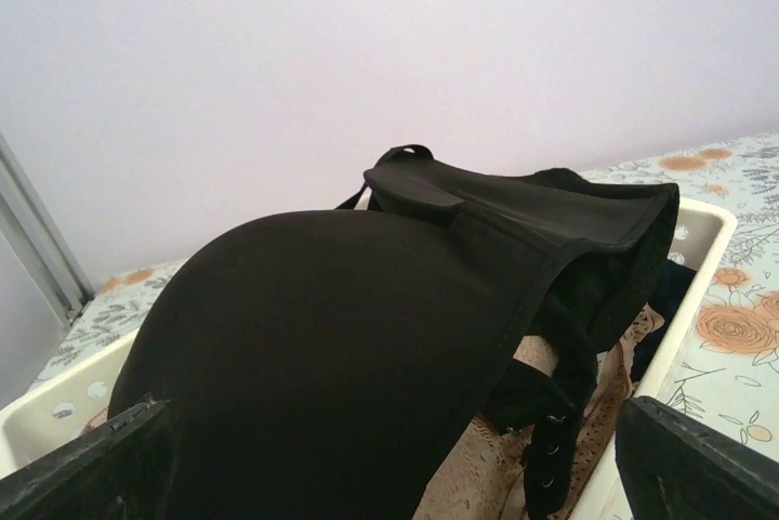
> Robot, how far forward along the approach axis is the black padded garment located at 357,325 from your fingertips, in meters?
0.042 m in the pointing direction.
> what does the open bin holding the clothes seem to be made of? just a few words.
cream-colored plastic
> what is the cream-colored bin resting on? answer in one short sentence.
it's resting on a surface with a floral print.
> sideways move needed to align with the black padded garment located at 357,325, in meters?
0.010 m left.
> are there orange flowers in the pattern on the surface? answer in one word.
yes
